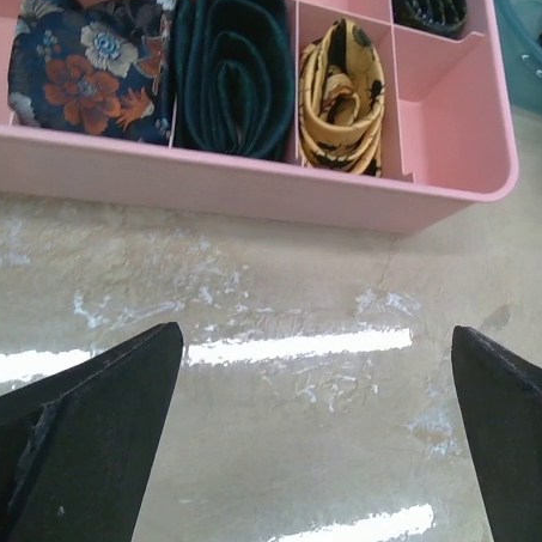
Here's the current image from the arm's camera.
Would you need to slide right to line up with the pink tray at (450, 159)?
Answer: yes
how far do the fingers have to go forward to get to the pink tray
Answer in cm.
Answer: 17.5 cm or so.
What is the lateral distance, with direction, from the gripper tips to the patterned fabric at (89, 72)? Answer in cm.
Answer: Around 9.9 cm to the left.
how far ahead along the gripper direction is the patterned fabric at (89, 72)
Answer in cm.
Answer: Approx. 11.2 cm.
